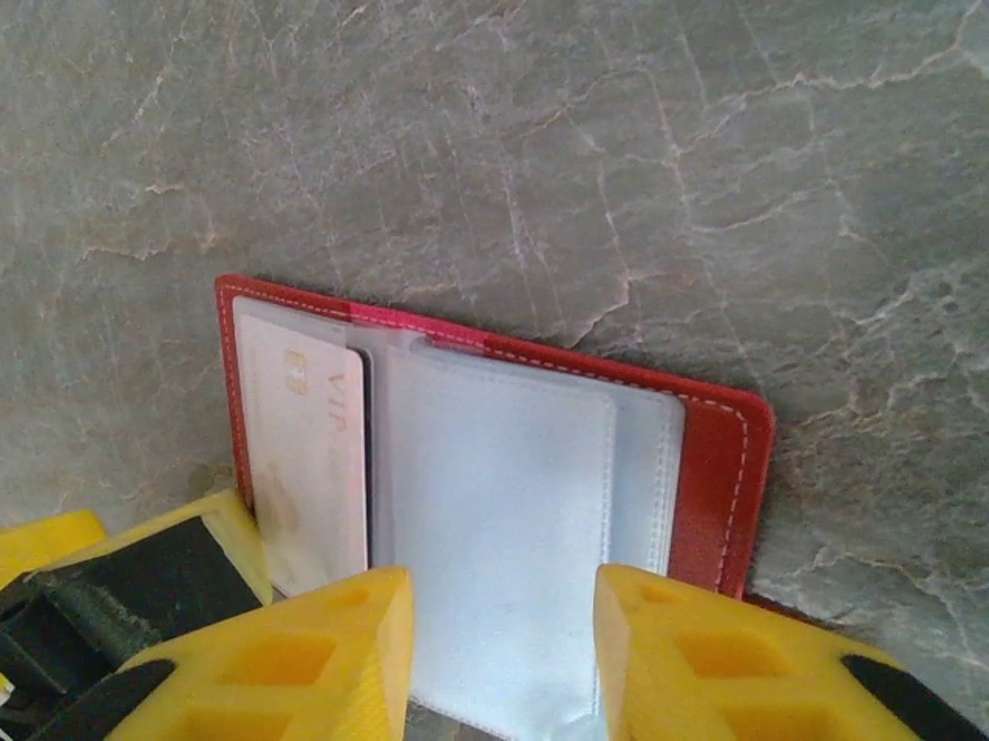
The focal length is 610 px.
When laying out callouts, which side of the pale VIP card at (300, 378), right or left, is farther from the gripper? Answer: left
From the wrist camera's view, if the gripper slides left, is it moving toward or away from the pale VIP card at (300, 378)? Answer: toward
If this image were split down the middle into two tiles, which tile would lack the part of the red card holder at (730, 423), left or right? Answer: left
